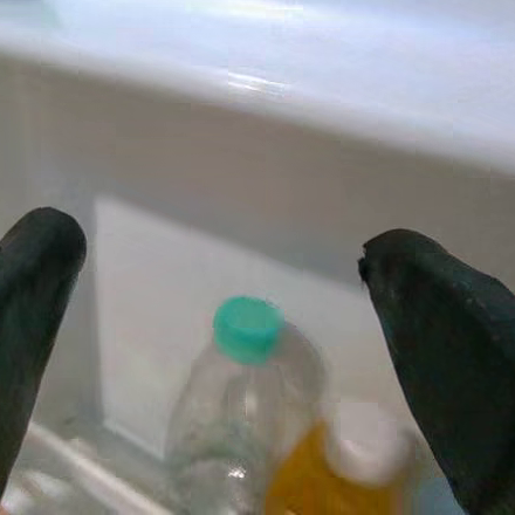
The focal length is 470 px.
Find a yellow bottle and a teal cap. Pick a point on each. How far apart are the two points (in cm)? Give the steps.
Yellow bottle: pixel (348, 467), depth: about 17.5 cm
Teal cap: pixel (246, 322), depth: about 18.8 cm
Difference across the image: about 6.4 cm
Depth difference = 18.8 - 17.5 = 1.3 cm
Distance = sqrt(difference across the image^2 + depth difference^2) = sqrt(6.4^2 + 1.3^2) = 6.5 cm
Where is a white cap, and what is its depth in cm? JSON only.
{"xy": [369, 447], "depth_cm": 17.2}
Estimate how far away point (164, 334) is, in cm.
26.4
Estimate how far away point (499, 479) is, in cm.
6.4
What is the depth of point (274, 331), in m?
0.186
